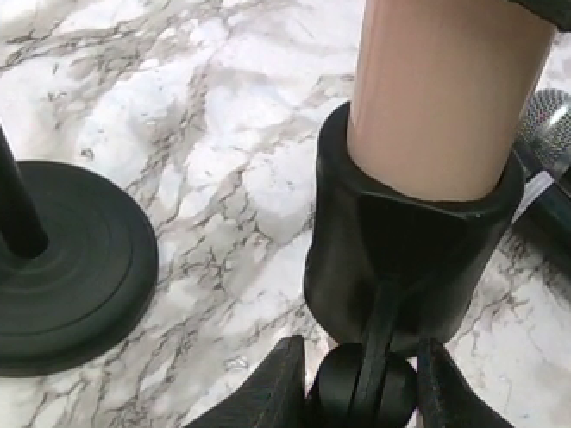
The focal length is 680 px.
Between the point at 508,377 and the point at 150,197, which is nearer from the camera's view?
the point at 508,377

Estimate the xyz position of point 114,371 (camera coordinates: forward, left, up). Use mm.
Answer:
(322, 78, -73)

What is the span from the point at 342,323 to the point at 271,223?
9.34 inches

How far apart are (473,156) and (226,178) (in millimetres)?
284

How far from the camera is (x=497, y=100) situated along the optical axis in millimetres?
113

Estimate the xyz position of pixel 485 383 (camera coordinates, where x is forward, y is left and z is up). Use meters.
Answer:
(0.343, -0.106, -0.090)

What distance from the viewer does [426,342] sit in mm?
135

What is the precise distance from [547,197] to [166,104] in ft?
0.758

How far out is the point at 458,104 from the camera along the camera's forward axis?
0.114 metres

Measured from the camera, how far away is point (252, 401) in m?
0.106

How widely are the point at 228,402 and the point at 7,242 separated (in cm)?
24.0

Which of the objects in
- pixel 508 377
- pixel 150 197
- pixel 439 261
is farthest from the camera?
pixel 150 197

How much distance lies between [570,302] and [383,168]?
30.1 centimetres

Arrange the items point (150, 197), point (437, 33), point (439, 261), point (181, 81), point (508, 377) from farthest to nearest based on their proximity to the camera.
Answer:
point (181, 81) > point (150, 197) > point (508, 377) > point (439, 261) > point (437, 33)

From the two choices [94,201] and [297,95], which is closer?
[94,201]

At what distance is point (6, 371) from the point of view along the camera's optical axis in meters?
0.310

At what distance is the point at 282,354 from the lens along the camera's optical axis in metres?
0.132

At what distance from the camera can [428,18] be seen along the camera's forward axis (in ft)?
0.355

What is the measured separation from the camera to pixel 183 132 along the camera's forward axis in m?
0.411

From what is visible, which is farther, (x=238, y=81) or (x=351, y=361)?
(x=238, y=81)

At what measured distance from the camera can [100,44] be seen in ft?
1.446

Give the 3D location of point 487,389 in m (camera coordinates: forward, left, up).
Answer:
(0.341, -0.106, -0.093)

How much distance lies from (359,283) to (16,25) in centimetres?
36.8
